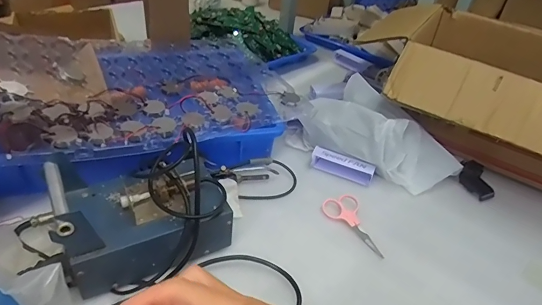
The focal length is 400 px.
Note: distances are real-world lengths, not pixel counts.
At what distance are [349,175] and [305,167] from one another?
7.1 cm

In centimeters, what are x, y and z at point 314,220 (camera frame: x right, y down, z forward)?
(6.2, 9.6, 56.4)

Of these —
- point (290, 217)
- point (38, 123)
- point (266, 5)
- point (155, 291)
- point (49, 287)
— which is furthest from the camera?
point (266, 5)

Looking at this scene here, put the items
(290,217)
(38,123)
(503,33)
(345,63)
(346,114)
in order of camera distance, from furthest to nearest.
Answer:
(345,63), (503,33), (346,114), (290,217), (38,123)

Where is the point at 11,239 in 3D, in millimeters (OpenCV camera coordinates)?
(-274, 92, 423)

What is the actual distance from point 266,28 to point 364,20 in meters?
0.26

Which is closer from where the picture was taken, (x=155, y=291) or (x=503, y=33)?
(x=155, y=291)

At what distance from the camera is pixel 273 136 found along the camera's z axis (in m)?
0.60

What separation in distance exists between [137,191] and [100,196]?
0.139 ft

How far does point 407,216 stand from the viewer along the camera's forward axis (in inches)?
22.82

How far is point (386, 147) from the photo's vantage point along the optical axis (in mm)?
625

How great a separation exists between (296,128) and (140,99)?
281 mm

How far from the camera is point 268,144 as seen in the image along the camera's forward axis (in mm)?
615

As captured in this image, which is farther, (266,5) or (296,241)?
(266,5)

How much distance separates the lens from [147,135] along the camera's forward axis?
1.724 feet

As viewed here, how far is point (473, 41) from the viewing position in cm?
82.2

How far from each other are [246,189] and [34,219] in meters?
0.27

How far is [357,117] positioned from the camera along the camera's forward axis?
64.6 centimetres

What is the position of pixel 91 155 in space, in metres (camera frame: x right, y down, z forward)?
(-0.216, 0.004, 0.481)

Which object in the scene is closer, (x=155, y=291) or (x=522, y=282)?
(x=155, y=291)

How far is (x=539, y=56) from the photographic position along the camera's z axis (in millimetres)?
755

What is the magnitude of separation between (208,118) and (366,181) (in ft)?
0.88

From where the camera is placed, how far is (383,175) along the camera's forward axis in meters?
0.64
